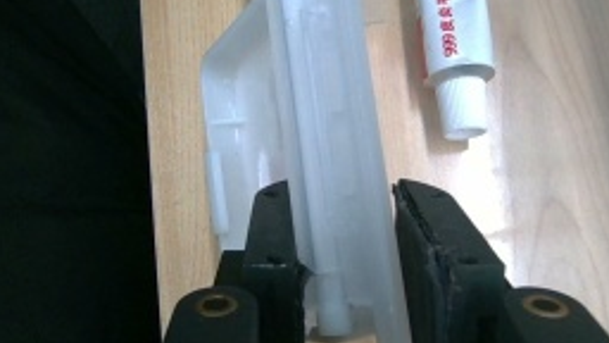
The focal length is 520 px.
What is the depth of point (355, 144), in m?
0.07
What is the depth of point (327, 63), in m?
0.07
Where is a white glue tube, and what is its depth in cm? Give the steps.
Position in the image: (457, 75)
Opposite edges: (422, 24), (486, 17)
Size in the image = √((486 - 422)² + (24 - 17)²) = 64 px
Physical size ≈ 1.9 cm
Depth = focal length · physical size / size in the image = 520 · 1.9 / 64 = 15.4 cm
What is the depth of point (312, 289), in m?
0.07
